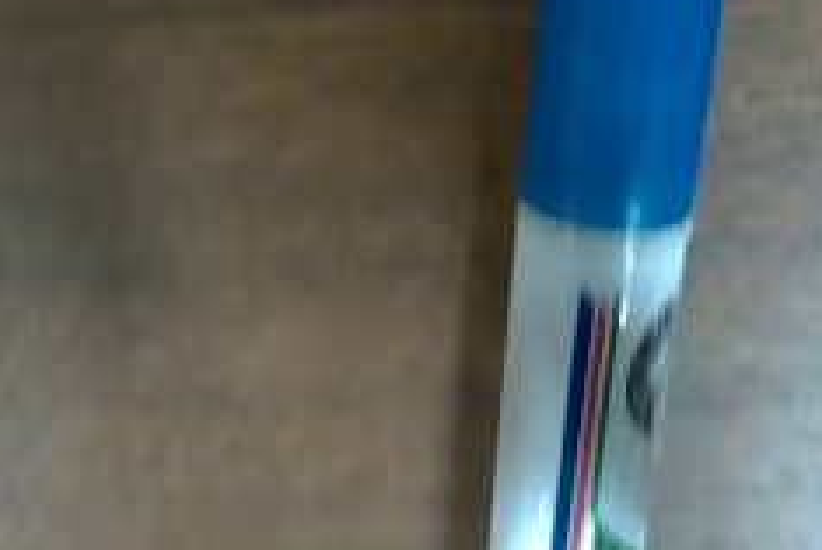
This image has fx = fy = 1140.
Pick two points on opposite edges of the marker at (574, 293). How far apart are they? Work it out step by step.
Actual span ≈ 1.4 cm
Endpoints: (513, 287), (673, 304)
Span in the image = √((673 − 513)² + (304 − 287)²) = 161 px
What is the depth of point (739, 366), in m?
0.11
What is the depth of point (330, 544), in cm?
12.5
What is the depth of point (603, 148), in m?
0.09
